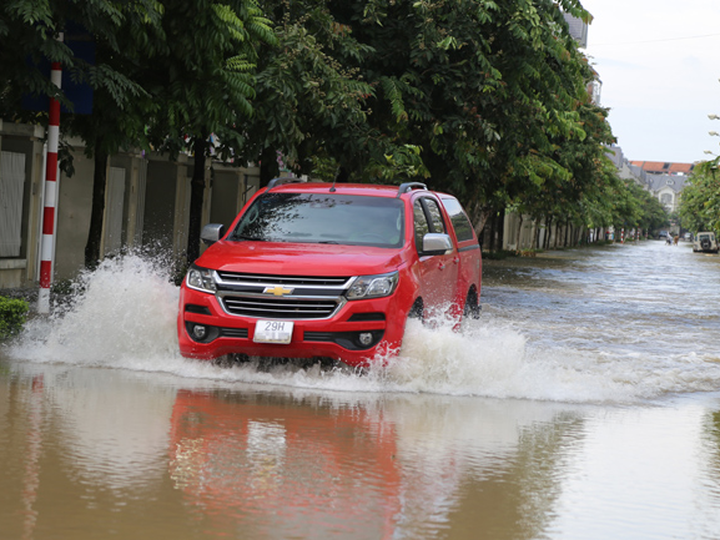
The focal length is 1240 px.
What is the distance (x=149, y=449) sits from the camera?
6.79 m

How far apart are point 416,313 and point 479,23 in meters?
14.1

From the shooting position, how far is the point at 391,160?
2229 centimetres

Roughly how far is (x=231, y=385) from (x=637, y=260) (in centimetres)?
6179

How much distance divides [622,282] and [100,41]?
25.1 meters

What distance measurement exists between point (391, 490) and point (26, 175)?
14.4 metres

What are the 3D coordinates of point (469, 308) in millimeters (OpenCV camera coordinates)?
(1247, 439, 14046)

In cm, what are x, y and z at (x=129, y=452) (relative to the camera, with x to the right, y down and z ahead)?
(-125, 98, 669)

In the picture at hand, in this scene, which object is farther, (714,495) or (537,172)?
(537,172)

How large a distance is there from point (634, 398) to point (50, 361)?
16.3 feet

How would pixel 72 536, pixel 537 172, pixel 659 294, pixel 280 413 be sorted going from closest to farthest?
1. pixel 72 536
2. pixel 280 413
3. pixel 659 294
4. pixel 537 172

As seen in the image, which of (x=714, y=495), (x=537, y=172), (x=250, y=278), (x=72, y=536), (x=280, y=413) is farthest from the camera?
(x=537, y=172)

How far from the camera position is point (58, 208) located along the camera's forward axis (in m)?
21.3

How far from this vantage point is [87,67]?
1293 cm

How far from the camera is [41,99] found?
1368 cm

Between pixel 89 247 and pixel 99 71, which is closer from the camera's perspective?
pixel 99 71

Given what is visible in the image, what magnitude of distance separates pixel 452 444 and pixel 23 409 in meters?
2.78

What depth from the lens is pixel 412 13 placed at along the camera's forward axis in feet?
77.9

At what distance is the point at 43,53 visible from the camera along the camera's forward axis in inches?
497

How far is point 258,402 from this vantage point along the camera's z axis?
29.0 ft

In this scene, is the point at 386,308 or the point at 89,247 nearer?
the point at 386,308

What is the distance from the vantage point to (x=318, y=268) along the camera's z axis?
9.89 metres

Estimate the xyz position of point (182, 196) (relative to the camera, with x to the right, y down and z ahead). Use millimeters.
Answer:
(-3902, -1621, 27280)
